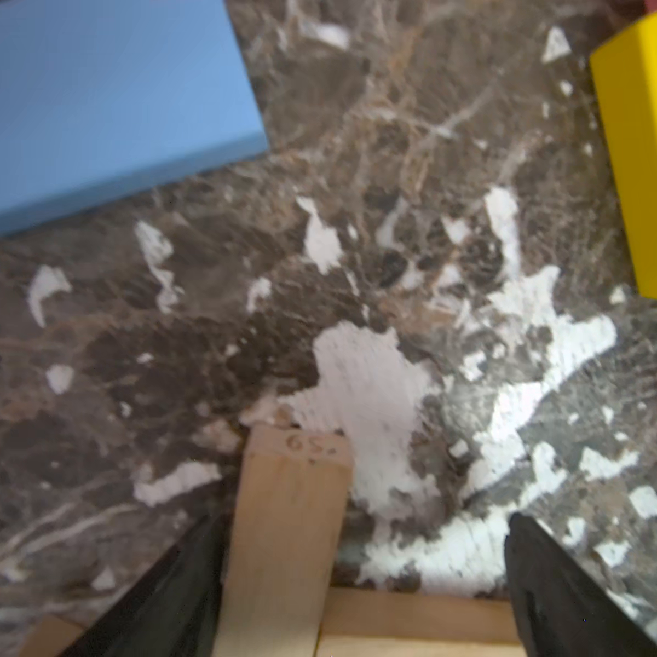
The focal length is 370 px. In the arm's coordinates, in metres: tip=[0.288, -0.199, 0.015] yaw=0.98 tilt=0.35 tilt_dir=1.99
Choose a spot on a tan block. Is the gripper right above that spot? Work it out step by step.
Tan block: at (286, 540)
Spot straight below the gripper: (361, 515)
Offset right in the picture ≈ -0.019 m
Offset up in the picture ≈ 0.007 m (measured in the arm's xy plane; from this camera angle, the point appears below the landing spot)
Picture right, in the arm's axes = (cos(yaw), sin(yaw)) = (cos(0.98), sin(0.98)) = (0.557, 0.830)
Picture up, in the arm's axes = (-sin(yaw), cos(yaw)) = (-0.830, 0.557)
Move = offset right × picture right + offset up × picture up = -0.019 × (0.557, 0.830) + 0.007 × (-0.830, 0.557) = (-0.016, -0.012) m
Goal = tip + move = (0.288, -0.199) + (-0.016, -0.012) = (0.272, -0.211) m
Distance to move = √((-0.016)² + (-0.012)²) = 0.02000 m
Lined up (within 0.02 m)? 0.02000 ≥ 0.02, so no
